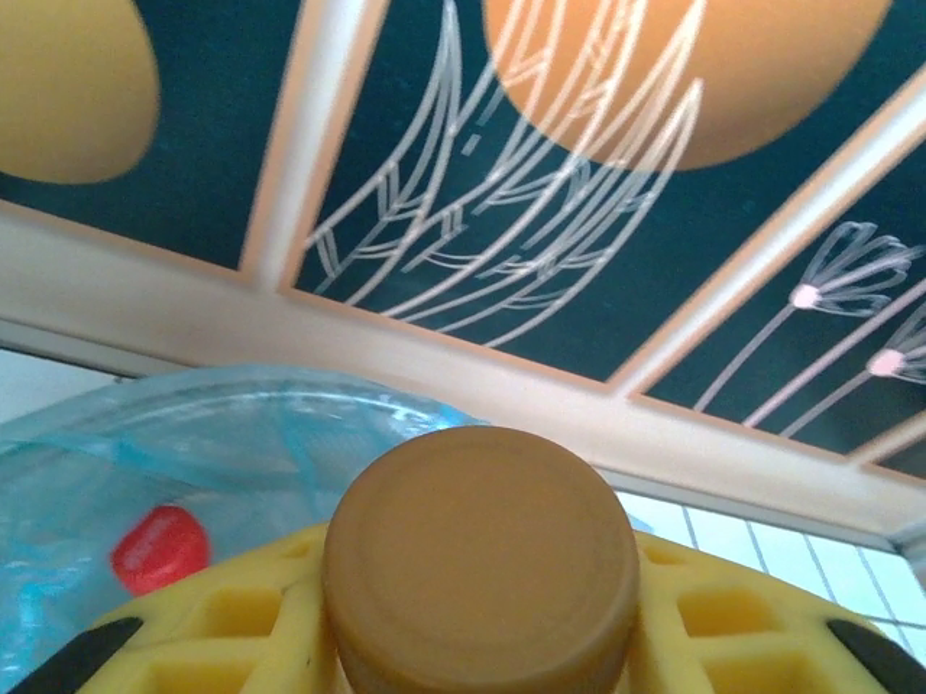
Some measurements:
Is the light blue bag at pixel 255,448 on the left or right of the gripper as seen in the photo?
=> Left
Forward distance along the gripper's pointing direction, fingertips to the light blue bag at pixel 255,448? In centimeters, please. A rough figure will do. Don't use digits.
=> Nine centimetres
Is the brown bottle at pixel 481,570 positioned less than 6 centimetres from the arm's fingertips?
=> Yes
